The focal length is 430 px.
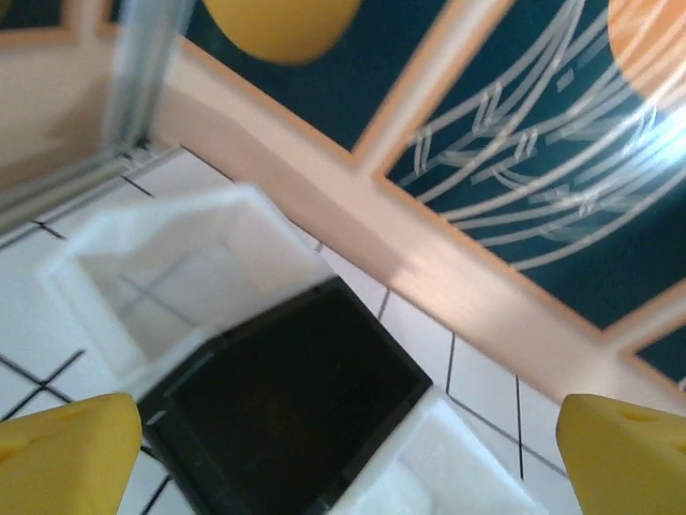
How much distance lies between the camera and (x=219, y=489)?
0.243 metres

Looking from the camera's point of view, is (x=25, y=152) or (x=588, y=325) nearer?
(x=25, y=152)

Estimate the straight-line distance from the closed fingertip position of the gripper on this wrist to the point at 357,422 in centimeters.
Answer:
22.1

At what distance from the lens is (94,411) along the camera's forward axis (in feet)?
0.265

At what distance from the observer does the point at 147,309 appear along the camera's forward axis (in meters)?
0.341

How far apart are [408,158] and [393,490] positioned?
0.310m

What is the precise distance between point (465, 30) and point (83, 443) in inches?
15.88

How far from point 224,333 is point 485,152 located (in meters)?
0.302

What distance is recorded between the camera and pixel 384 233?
494 millimetres

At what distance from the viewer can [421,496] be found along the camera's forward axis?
0.341 meters

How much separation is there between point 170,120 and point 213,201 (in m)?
0.203

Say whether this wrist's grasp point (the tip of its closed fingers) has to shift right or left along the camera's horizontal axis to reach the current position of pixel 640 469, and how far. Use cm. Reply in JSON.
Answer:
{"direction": "right", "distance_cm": 4.8}

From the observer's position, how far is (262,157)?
1.601ft

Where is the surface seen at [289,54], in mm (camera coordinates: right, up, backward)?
(-51, 204, -419)

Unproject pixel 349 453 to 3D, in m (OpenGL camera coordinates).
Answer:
(0.006, -0.125, -0.273)

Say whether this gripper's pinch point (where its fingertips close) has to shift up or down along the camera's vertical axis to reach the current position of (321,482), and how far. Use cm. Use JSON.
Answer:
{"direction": "down", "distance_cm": 9.8}

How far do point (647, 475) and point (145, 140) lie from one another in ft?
1.783

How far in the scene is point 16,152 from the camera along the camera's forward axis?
375 mm

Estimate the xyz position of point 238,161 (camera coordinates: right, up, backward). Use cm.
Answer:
(-12.1, 11.6, -49.9)

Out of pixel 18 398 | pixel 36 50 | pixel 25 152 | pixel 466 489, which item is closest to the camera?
pixel 18 398

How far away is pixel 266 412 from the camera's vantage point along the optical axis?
28.4 centimetres

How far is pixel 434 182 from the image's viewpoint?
1.466 ft

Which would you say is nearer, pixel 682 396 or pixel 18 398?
pixel 18 398

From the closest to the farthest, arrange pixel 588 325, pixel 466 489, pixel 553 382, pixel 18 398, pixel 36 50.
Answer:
pixel 18 398
pixel 466 489
pixel 36 50
pixel 588 325
pixel 553 382

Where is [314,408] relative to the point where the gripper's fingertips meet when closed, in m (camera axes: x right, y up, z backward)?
(-0.020, -0.071, -0.207)

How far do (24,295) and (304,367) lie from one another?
0.208 m

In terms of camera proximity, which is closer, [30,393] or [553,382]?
[30,393]
